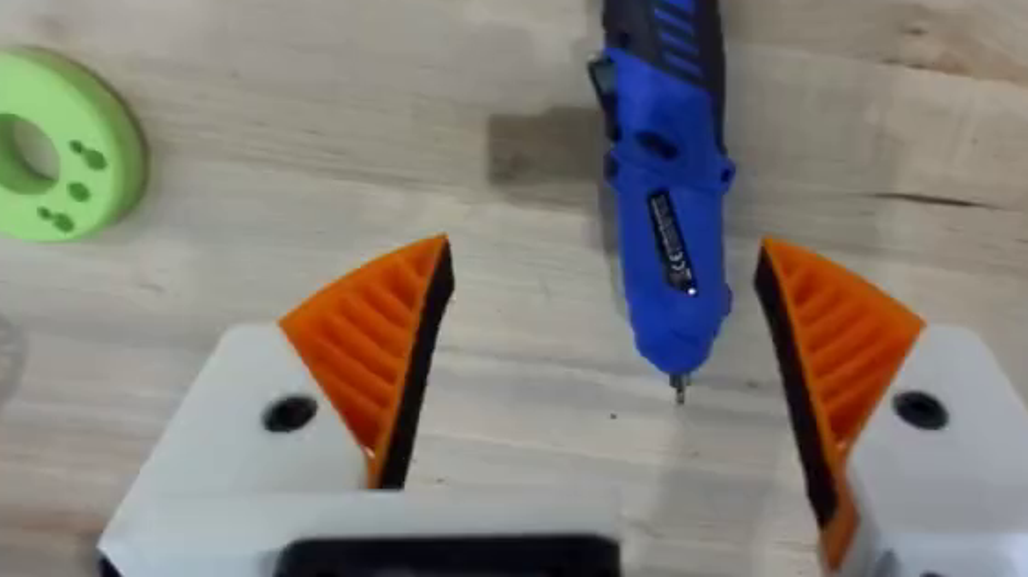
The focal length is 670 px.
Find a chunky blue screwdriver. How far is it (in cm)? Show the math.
Position in the image: (657, 70)
Edge pixels: (605, 162), (726, 151)
Size in the image = sqrt((726 - 605)^2 + (162 - 151)^2) = 121 px
True size: about 5.0 cm
Distance from the camera = focal length * true size / size in the image = 670 * 5.0 / 121 = 27.7 cm
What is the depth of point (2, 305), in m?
0.351
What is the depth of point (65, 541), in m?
0.417
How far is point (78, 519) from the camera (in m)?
0.410
